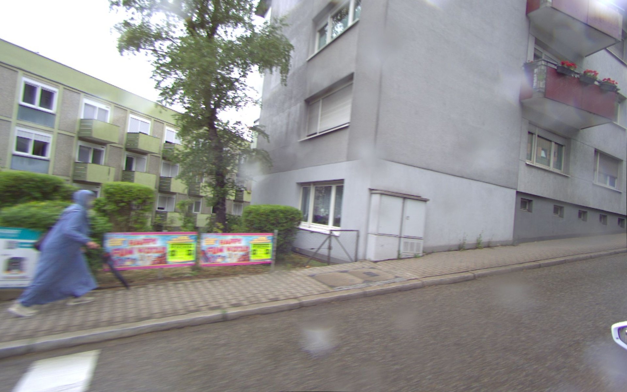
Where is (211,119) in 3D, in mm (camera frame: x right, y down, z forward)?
(-3618, -2641, 11146)

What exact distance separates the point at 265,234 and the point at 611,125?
659 inches

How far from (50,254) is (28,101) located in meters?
25.7

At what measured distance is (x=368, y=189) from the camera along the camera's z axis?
763 centimetres

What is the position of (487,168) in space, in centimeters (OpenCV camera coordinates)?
(517, -87, 972)

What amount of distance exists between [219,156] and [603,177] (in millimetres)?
16693

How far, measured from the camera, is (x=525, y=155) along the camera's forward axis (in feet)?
37.1

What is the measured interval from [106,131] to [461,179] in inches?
873

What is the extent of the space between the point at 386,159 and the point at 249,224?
141 inches

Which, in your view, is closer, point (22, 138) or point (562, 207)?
point (562, 207)

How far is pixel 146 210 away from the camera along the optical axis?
689cm

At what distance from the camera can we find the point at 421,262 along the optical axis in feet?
24.1

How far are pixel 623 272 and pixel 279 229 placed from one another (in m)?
7.72

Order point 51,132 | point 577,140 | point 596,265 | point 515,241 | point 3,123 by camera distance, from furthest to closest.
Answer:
point 51,132, point 3,123, point 577,140, point 515,241, point 596,265

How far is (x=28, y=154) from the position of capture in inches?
739

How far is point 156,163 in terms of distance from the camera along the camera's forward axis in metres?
26.7

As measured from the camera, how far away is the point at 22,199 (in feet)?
19.4

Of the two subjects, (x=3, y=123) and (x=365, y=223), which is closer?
(x=365, y=223)

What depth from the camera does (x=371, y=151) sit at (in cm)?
761

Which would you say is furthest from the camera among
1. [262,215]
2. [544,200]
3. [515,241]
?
[544,200]

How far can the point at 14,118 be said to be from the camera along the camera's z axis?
18.1m

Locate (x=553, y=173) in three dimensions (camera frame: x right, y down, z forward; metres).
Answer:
(8.76, -0.89, 11.86)

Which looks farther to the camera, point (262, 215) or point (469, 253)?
point (469, 253)
